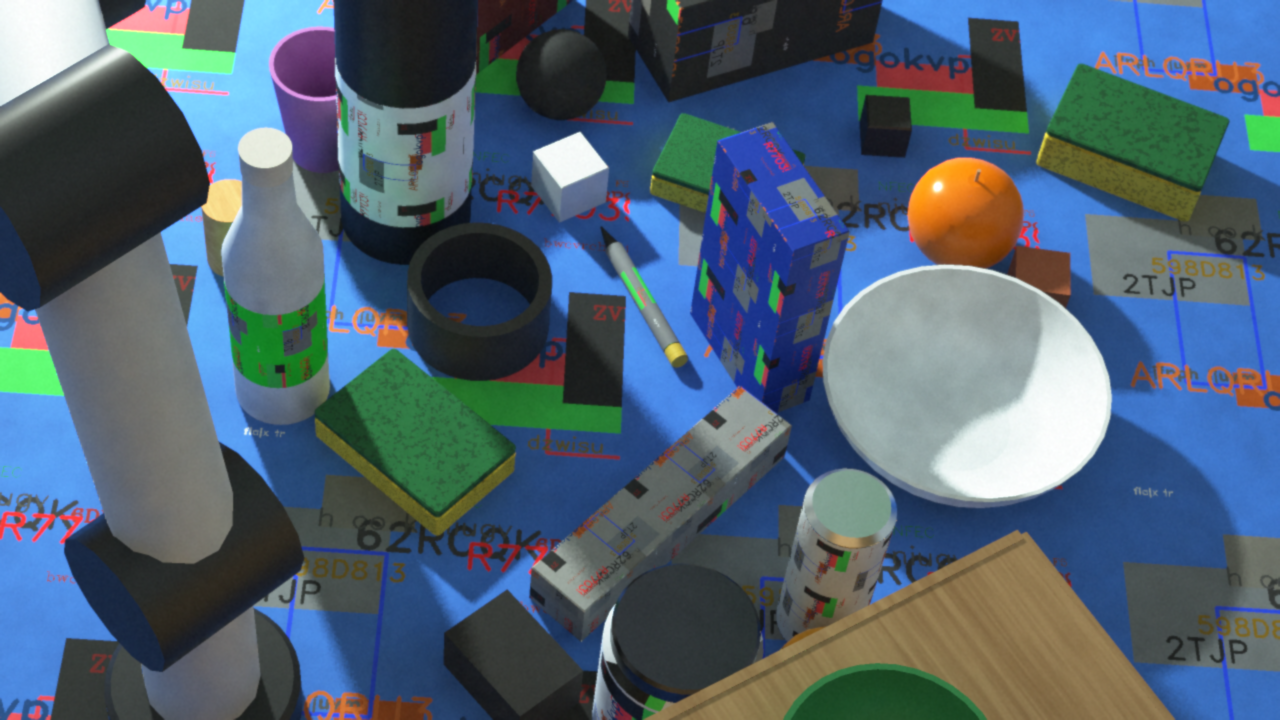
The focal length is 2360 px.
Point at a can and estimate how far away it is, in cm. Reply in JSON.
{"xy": [836, 550], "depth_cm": 132.6}
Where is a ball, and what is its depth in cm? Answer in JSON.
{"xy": [561, 74], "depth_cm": 161.7}
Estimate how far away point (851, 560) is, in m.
1.332
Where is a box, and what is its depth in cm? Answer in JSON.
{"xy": [659, 511], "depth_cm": 143.6}
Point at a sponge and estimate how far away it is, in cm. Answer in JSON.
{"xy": [415, 441], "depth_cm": 146.3}
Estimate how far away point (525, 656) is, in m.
1.368
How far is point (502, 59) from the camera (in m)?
1.696
